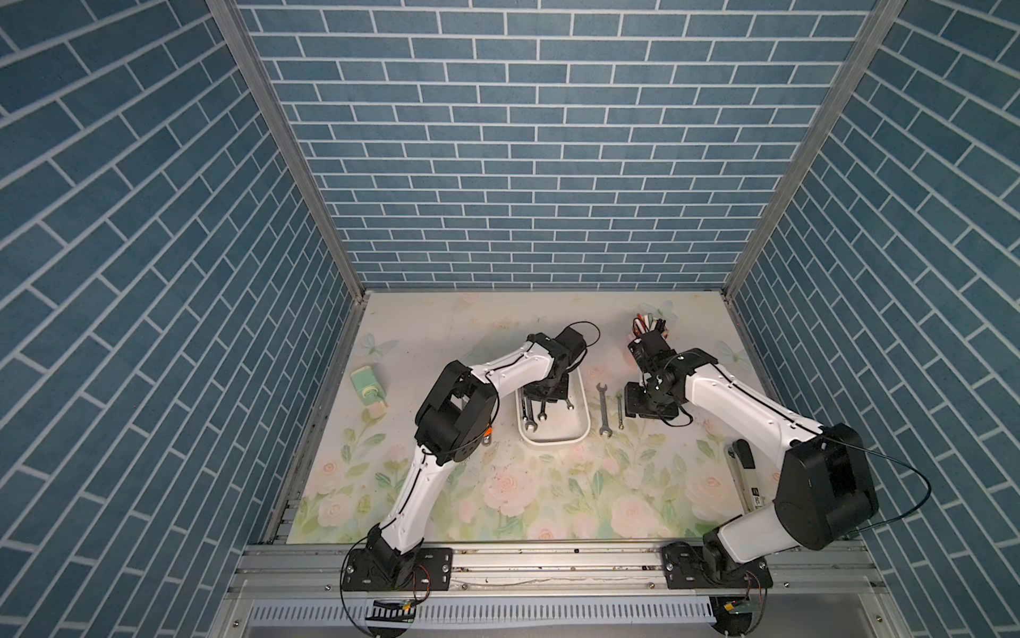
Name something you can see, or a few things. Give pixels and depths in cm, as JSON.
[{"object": "silver double open-end wrench", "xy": [604, 429], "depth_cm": 93.3}, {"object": "aluminium base rail", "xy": [555, 571], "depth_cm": 76.1}, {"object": "green sponge block", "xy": [367, 386], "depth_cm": 93.4}]
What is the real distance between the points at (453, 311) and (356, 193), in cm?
40.9
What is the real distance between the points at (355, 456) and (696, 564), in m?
0.751
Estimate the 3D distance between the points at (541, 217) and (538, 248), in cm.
10.7
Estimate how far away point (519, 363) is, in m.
0.659
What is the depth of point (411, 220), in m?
1.068
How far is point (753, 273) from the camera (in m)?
1.171
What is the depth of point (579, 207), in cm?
103.9
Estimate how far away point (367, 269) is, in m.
1.205
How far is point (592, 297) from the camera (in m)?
1.241
